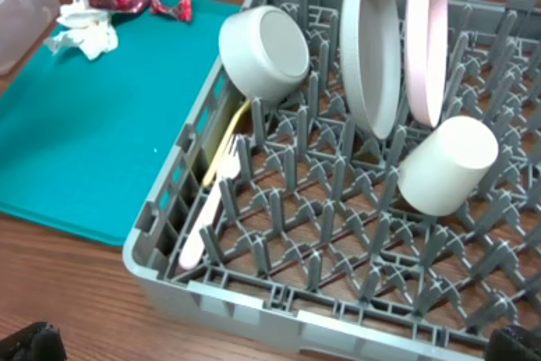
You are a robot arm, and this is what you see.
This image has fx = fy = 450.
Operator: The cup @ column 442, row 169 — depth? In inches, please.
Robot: 16.2 in
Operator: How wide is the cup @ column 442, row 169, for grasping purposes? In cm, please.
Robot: 6.2 cm
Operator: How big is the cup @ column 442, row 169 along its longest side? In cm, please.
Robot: 10.1 cm
